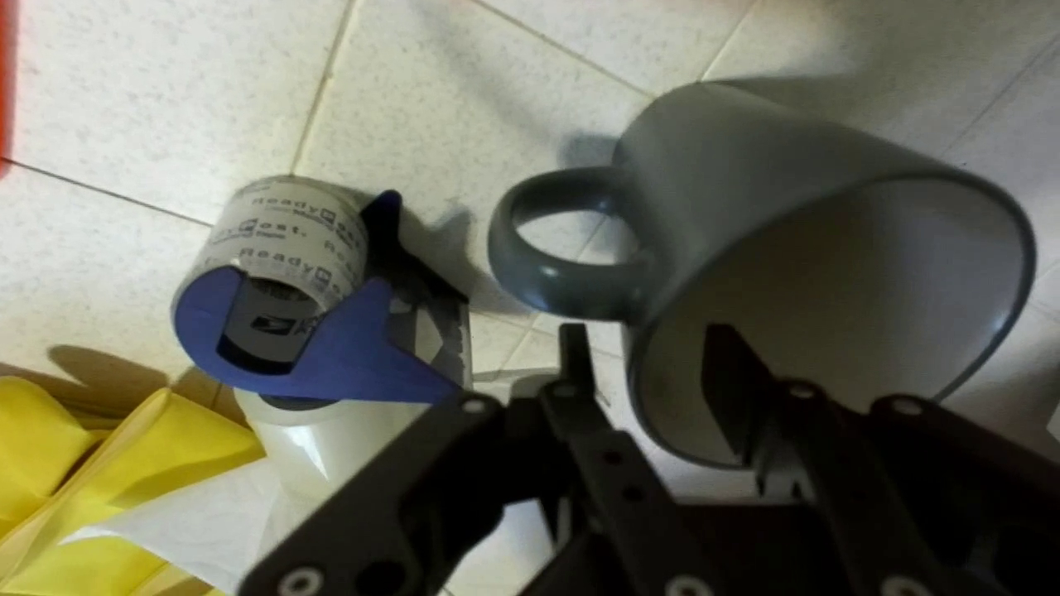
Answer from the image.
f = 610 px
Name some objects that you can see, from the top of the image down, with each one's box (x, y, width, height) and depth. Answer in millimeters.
1. red object: [0, 0, 17, 176]; 167 mm
2. gray mug: [489, 84, 546, 383]; 180 mm
3. blue tape dispenser: [172, 176, 299, 228]; 173 mm
4. yellow plastic bag: [0, 389, 263, 207]; 235 mm
5. white paper: [63, 459, 253, 135]; 224 mm

